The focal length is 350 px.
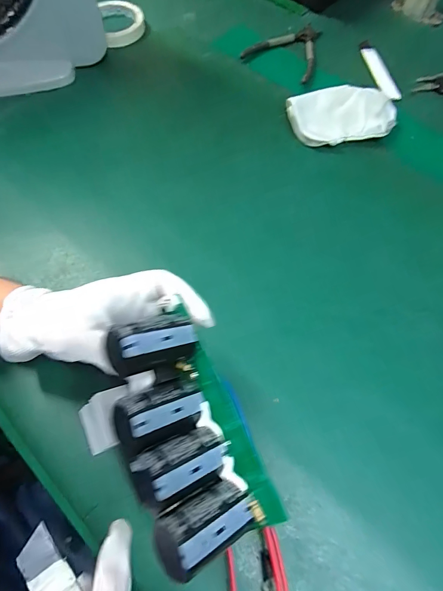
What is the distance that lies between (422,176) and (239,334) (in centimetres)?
30.0

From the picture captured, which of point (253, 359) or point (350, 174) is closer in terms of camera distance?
point (253, 359)

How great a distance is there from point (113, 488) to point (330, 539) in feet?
0.574

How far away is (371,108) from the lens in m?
0.444

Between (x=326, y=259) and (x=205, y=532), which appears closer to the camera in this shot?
(x=205, y=532)

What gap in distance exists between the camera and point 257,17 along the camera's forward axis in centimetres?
56.6

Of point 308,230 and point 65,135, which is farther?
point 65,135

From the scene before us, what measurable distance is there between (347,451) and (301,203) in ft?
0.890

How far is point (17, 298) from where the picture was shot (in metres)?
0.278

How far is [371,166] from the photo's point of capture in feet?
1.425

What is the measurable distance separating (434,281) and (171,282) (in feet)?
0.922

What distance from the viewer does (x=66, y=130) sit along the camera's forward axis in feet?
1.533

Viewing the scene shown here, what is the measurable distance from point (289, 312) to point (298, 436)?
0.392ft

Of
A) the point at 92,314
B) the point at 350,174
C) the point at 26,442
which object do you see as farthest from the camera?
the point at 350,174

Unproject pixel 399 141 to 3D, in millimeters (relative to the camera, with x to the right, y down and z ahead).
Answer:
(229, -198, 452)

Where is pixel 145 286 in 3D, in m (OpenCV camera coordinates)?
(-0.056, -0.007, 0.259)

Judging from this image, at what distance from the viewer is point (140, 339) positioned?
0.215 metres

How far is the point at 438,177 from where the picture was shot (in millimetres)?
426

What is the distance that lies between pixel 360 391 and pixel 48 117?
510mm

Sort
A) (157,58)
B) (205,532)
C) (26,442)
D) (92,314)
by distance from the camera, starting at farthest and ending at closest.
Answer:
(157,58) → (26,442) → (92,314) → (205,532)

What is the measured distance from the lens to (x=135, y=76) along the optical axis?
1.682 feet

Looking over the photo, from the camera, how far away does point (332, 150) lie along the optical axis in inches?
17.51

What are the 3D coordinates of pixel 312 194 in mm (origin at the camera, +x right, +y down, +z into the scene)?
(109, -122, 421)
